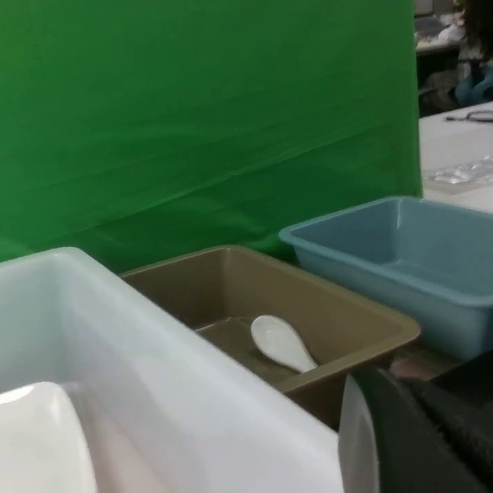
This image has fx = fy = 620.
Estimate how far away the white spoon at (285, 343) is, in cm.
65.4
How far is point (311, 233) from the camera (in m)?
0.789
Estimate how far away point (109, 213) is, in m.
0.681
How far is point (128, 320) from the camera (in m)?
0.503
